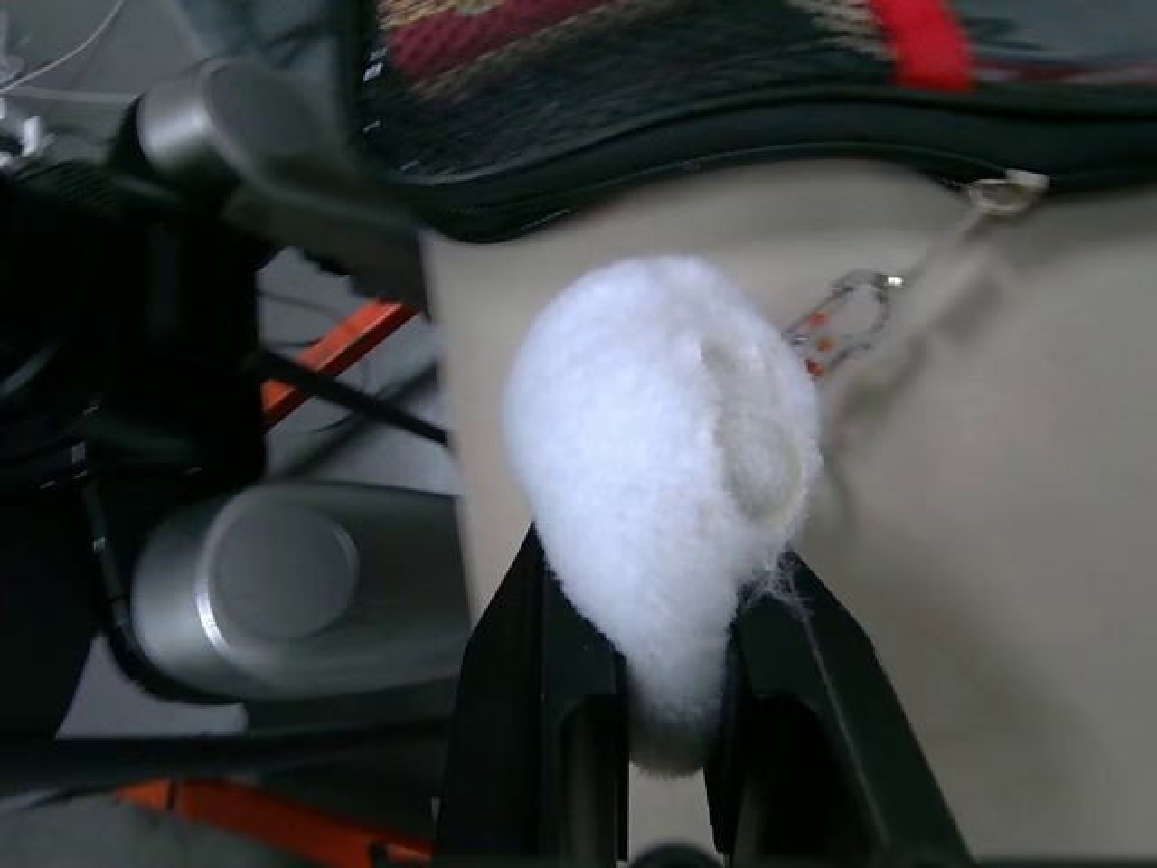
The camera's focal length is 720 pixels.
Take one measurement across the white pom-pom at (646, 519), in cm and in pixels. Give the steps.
Actual size ~ 2.9 cm
Opposite edges: (547, 557), (818, 455)
Apparent size = sqrt((818 - 547)**2 + (557 - 455)**2) = 290 px
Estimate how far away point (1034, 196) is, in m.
0.137
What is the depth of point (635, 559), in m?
0.064
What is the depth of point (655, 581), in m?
0.064
